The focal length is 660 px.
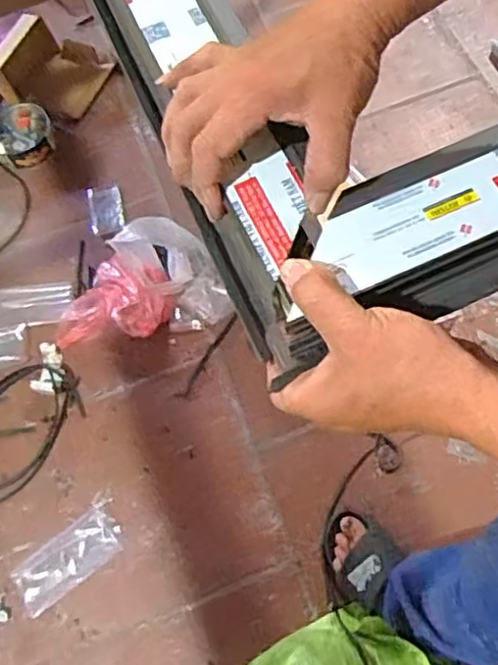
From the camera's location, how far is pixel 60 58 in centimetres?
159.7

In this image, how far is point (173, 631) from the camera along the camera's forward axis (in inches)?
45.78

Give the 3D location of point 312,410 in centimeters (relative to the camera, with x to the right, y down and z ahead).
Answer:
(3.5, 4.2, 37.0)

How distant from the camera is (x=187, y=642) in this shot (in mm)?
1151

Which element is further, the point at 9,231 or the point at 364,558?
the point at 9,231

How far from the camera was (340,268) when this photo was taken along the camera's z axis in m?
0.378

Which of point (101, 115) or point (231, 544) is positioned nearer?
point (231, 544)

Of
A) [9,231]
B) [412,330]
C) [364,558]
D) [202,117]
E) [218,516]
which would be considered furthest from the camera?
[9,231]

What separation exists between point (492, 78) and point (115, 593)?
4.326 ft

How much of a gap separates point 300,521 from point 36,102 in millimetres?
1104

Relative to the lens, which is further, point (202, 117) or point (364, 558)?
point (364, 558)

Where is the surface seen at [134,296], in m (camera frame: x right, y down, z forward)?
(-0.208, -0.069, 1.220)

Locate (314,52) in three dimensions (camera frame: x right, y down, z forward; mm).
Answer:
(36, -156, 353)

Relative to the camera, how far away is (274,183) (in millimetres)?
404

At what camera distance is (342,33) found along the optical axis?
1.155 feet

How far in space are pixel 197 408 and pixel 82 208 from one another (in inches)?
21.12

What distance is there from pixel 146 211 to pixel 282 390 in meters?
1.166

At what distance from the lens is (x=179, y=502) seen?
1225mm

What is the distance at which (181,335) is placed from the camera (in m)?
1.320

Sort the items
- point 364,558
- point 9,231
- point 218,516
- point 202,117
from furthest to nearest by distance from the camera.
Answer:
point 9,231 → point 218,516 → point 364,558 → point 202,117

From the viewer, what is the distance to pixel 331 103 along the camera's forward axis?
1.193 ft

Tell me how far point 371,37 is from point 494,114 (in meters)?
1.246

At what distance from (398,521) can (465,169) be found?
896mm
